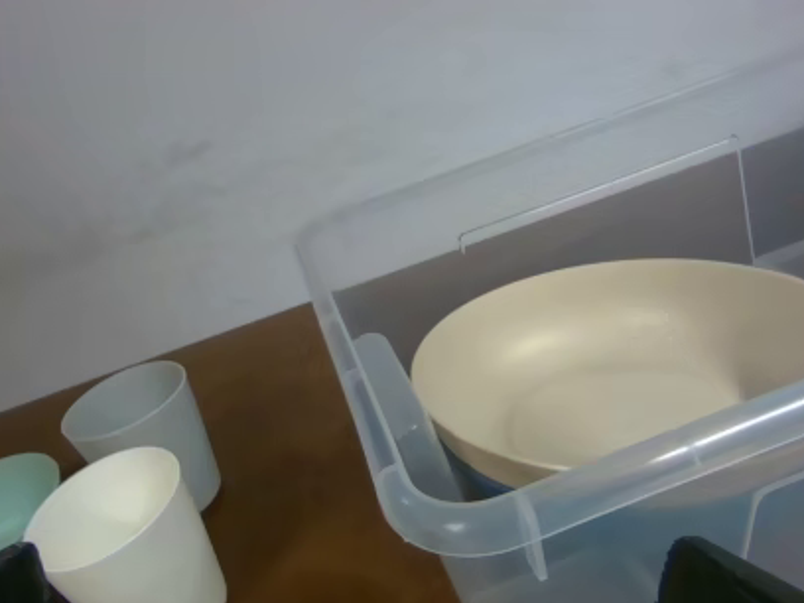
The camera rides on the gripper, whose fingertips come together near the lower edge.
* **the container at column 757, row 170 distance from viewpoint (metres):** 0.42
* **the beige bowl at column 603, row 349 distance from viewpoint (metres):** 0.37
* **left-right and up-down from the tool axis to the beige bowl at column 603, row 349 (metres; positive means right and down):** 0.14, 0.09
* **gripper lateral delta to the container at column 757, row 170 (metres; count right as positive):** 0.26
